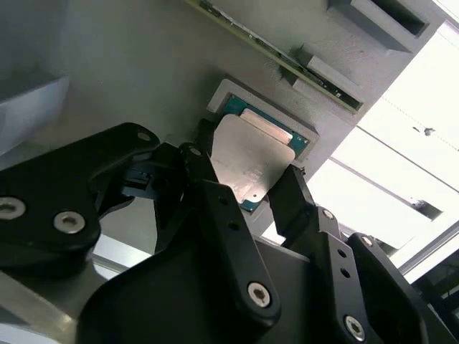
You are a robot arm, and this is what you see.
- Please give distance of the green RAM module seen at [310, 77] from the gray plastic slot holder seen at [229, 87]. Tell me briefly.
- 4 cm
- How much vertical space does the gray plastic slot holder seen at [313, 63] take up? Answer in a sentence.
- It stands 3 cm high.
